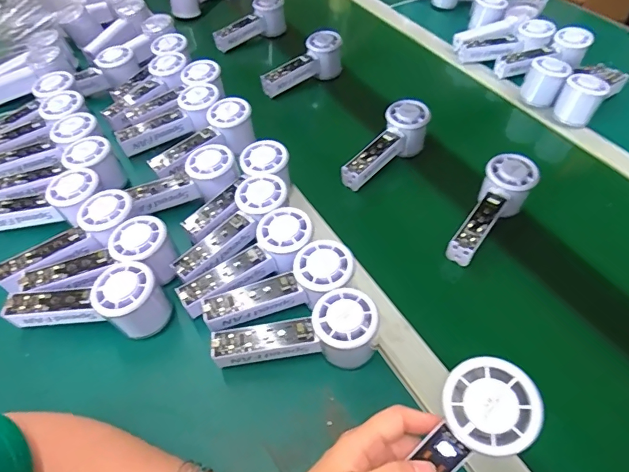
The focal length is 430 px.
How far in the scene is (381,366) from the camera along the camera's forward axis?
41.0cm

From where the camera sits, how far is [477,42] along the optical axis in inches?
30.06

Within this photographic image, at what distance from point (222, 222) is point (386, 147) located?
242mm

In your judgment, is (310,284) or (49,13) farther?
(49,13)

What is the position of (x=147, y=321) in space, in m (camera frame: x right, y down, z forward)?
(-0.164, 0.084, 0.426)

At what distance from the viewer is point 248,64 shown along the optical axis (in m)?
0.855

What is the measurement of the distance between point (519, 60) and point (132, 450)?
78.3 cm

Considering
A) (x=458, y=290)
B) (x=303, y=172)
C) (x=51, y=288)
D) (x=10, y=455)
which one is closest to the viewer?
(x=10, y=455)

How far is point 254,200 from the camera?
0.472 metres

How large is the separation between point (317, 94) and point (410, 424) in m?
0.614

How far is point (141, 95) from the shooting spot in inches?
25.22

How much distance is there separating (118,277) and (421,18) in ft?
2.876

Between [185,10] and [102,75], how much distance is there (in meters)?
0.306

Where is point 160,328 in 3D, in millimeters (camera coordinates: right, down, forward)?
(-153, 92, 432)

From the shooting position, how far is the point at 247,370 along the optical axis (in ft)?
1.333

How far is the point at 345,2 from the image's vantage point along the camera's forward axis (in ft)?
4.014

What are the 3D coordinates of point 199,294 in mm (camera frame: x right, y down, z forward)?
(-113, 58, 427)

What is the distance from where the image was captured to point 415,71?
2.979 ft

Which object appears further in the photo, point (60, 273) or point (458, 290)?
point (458, 290)

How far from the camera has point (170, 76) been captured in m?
0.646

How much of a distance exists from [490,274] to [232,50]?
634 millimetres

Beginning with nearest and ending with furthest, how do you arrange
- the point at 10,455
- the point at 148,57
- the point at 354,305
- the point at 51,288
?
the point at 10,455
the point at 354,305
the point at 51,288
the point at 148,57

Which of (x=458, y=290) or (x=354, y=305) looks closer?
(x=354, y=305)
